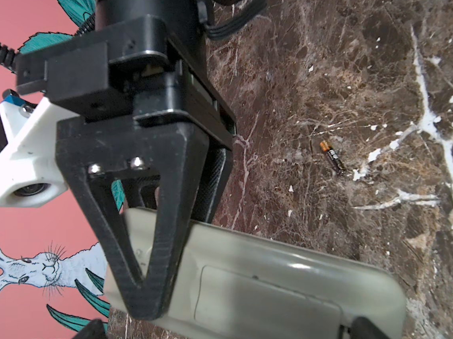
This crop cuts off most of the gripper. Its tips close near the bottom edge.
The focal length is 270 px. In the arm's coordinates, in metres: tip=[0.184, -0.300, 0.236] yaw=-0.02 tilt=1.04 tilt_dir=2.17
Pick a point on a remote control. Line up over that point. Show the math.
Remote control: pixel (265, 300)
Going straight down, the gripper lands at: (253, 327)
Error right in the image: about 0.005 m
Error up in the image: about 0.009 m
Image right, in the arm's axes = (cos(yaw), sin(yaw)) = (cos(-0.02), sin(-0.02)) = (1.000, -0.020)
Image up, in the arm's axes = (-sin(yaw), cos(yaw)) = (0.020, 1.000)
Move = error right * image right + error up * image up = 0.005 * (1.000, -0.020) + 0.009 * (0.020, 1.000) = (0.005, 0.009) m
Goal = tip + move = (0.184, -0.300) + (0.005, 0.009) = (0.189, -0.291) m
Length of the move = sqrt(0.005^2 + 0.009^2) = 0.010 m
Lined up already (within 0.02 m)? 0.010 < 0.02, so yes
